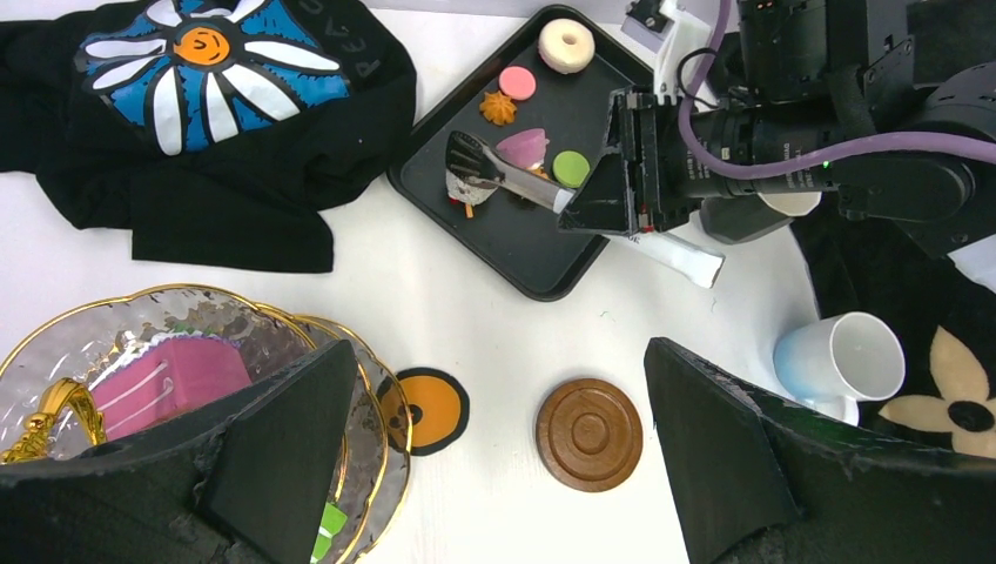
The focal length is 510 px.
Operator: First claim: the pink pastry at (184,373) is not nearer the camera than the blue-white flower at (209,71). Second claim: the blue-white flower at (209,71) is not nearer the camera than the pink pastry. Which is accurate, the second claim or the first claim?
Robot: the second claim
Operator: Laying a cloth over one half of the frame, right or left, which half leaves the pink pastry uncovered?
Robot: right
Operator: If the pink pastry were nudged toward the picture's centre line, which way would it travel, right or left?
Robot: right
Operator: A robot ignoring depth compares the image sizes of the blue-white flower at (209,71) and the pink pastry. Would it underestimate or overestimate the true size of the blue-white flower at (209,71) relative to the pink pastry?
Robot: underestimate
